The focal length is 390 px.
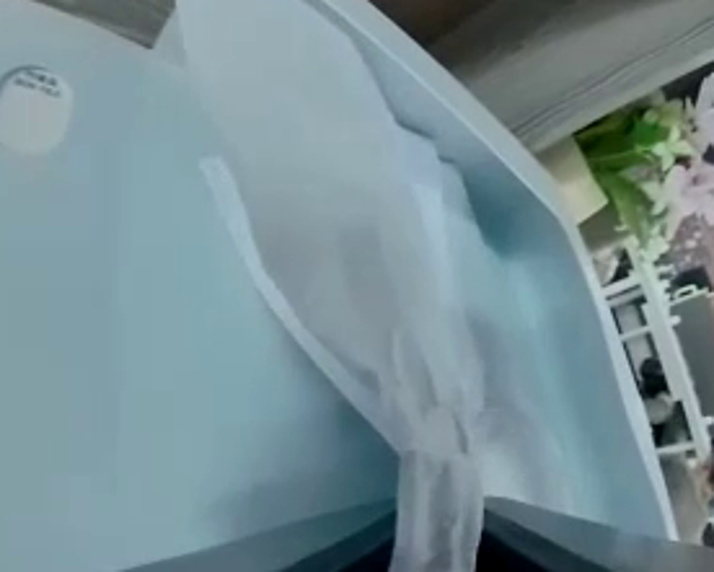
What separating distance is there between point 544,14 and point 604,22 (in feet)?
0.14

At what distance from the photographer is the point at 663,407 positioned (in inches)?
83.27

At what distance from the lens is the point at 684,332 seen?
181.3 cm

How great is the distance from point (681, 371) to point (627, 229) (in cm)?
228.9

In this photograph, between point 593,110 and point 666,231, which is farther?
point 666,231

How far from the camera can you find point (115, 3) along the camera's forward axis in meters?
0.11

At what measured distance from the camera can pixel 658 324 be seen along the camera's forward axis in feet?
6.22

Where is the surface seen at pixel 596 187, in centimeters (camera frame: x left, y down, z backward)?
(-19.6, -8.6, -28.3)

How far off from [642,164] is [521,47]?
0.13m

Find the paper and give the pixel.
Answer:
(373, 257)

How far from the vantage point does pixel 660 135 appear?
22.5 centimetres

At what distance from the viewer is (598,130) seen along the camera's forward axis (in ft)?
0.90

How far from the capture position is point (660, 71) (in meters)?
0.16

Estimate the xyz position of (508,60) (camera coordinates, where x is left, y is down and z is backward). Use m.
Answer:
(-0.095, -0.152, -0.227)

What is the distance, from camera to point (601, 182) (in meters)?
0.28

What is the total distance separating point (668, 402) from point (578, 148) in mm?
2810
